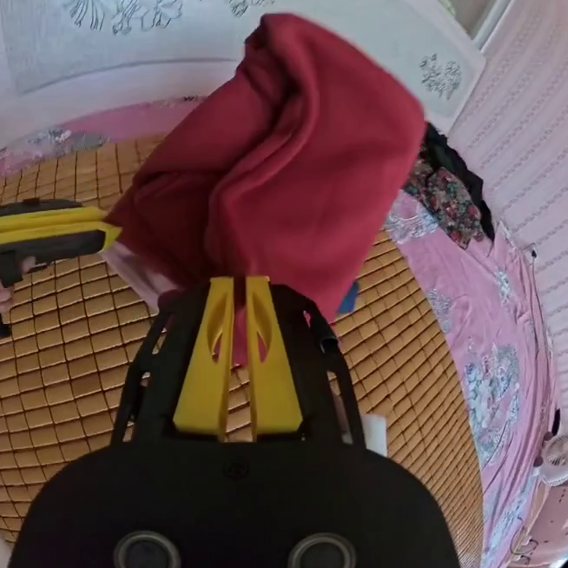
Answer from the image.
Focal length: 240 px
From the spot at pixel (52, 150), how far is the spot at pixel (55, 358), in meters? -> roughly 0.369 meters
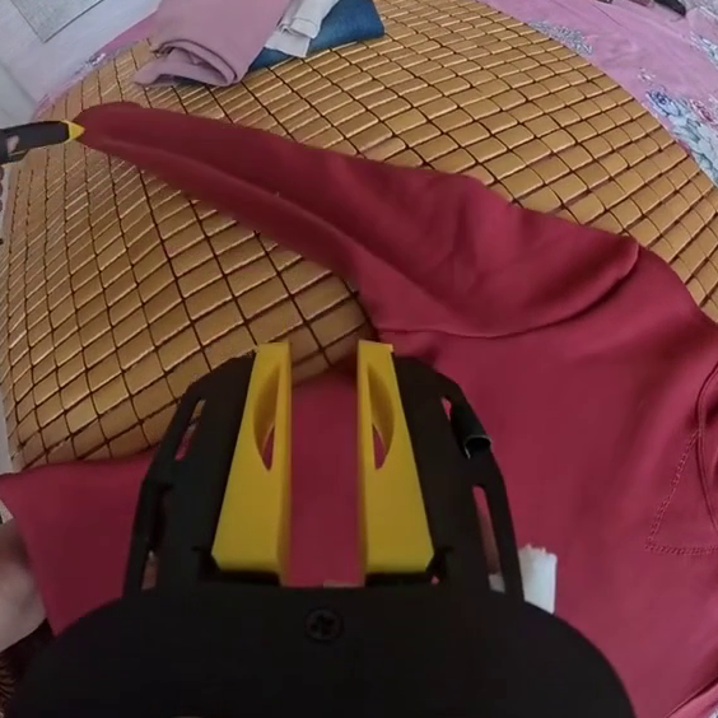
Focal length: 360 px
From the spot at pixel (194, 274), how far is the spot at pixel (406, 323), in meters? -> roughly 0.161 meters
